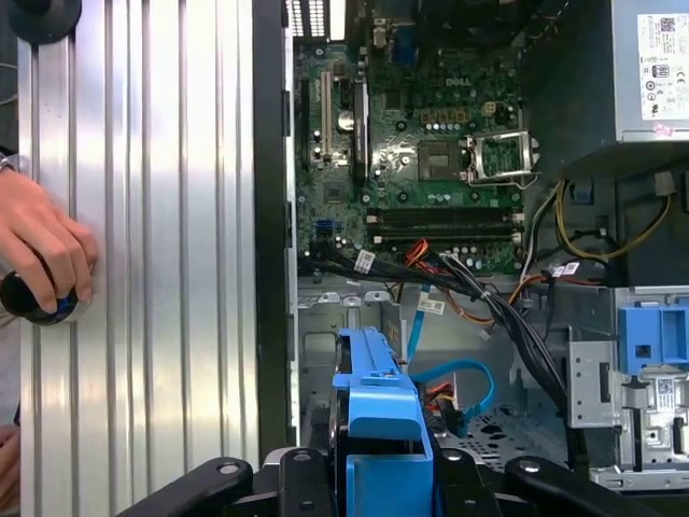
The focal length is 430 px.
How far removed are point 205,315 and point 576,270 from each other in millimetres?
361

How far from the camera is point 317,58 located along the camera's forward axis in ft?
1.469

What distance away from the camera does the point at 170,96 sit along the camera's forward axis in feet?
1.505

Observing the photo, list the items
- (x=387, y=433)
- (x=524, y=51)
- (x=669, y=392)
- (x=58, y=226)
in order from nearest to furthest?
(x=387, y=433)
(x=669, y=392)
(x=58, y=226)
(x=524, y=51)

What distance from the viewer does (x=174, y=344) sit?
1.494ft

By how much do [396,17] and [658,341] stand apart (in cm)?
35.5

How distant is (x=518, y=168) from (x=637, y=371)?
0.226m

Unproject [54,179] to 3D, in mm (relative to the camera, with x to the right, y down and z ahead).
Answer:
(-309, -90, 454)

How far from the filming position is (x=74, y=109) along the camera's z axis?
0.460 meters

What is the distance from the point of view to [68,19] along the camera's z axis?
1.490ft

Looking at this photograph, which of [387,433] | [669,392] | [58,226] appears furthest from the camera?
[58,226]

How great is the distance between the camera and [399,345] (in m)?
0.316

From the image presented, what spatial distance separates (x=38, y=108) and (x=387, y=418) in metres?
0.531

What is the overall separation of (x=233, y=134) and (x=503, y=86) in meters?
0.293

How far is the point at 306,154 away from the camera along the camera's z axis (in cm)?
44.0

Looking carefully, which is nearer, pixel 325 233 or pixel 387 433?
pixel 387 433

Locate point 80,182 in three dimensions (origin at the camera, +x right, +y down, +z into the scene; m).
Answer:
(-0.281, -0.087, 0.455)

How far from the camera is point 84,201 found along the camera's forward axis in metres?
0.455

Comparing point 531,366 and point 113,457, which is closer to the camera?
point 531,366

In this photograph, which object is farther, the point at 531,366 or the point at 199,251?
the point at 199,251

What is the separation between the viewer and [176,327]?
17.93 inches

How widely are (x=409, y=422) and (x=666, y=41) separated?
365mm

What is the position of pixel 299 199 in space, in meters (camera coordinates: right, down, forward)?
(-0.043, -0.065, 0.441)
